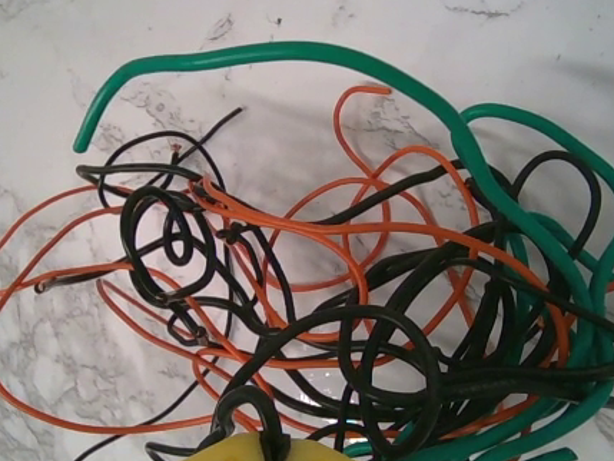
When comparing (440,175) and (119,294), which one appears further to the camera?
(119,294)

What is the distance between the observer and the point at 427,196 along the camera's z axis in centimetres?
16.6

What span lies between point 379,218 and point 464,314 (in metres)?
0.039

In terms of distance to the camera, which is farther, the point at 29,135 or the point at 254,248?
the point at 29,135

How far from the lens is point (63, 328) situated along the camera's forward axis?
10.95 inches

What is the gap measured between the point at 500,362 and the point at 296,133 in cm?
10.7

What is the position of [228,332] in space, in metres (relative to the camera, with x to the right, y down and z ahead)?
(-0.030, 0.038, 0.208)

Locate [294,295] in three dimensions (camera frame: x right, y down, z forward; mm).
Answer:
(-5, 22, 191)

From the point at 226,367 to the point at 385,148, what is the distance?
0.324ft

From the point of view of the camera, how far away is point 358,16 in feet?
0.609

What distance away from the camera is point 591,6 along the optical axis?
0.144 metres

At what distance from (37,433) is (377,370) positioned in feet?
0.691

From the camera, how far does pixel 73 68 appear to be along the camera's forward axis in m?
0.292

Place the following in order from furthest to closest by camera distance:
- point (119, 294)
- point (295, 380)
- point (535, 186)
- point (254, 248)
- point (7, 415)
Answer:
point (7, 415) → point (119, 294) → point (254, 248) → point (295, 380) → point (535, 186)

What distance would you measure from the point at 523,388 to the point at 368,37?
11.9 centimetres

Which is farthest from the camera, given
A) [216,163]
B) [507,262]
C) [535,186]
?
[216,163]

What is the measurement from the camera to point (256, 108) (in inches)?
8.25

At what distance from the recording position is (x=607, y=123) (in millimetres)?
140

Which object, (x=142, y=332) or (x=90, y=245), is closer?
(x=142, y=332)

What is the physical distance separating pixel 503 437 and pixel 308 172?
0.107m

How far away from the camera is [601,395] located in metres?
0.110

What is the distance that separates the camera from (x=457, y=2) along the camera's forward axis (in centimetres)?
16.6

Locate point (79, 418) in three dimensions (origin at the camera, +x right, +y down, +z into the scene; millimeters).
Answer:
(-111, 92, 264)
